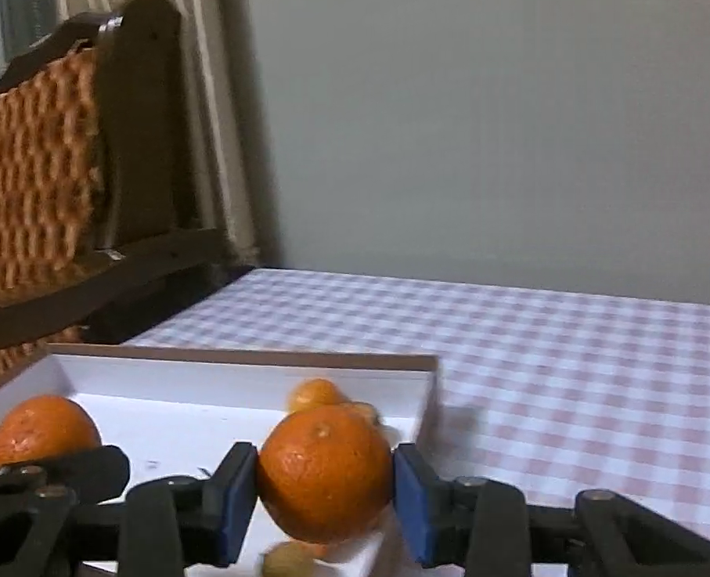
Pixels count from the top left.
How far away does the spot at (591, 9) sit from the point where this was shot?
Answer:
Maybe 19.5 in.
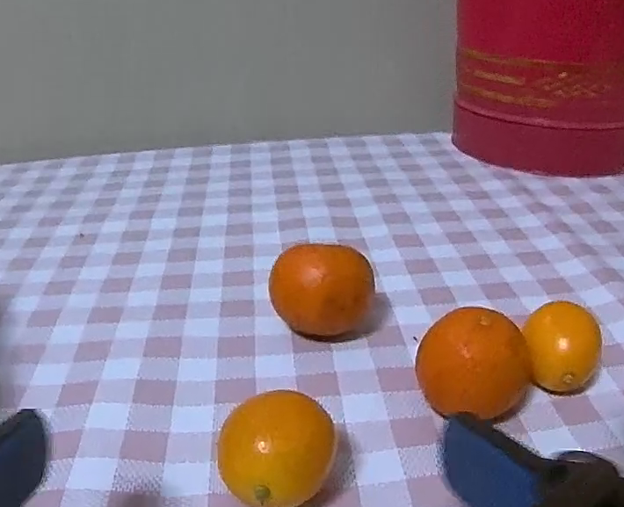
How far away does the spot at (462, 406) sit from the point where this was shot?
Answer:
Maybe 8.0 in.
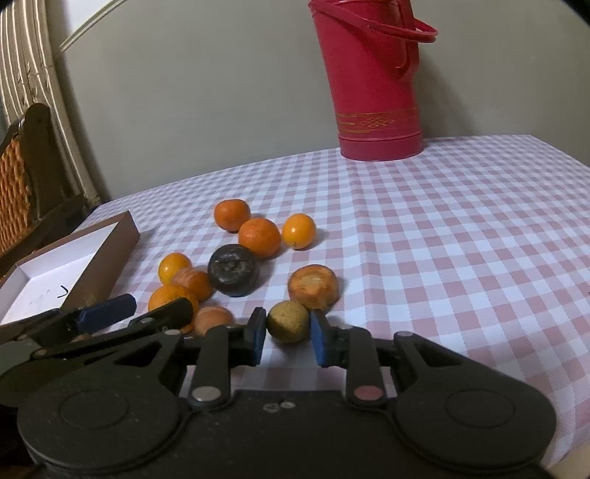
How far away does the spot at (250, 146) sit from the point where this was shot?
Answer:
Maybe 22.5 in.
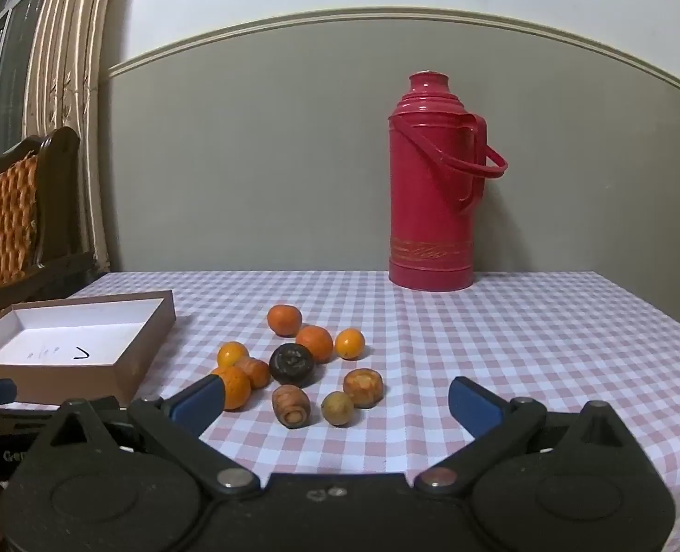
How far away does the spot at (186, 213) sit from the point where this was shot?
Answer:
Maybe 28.5 in.
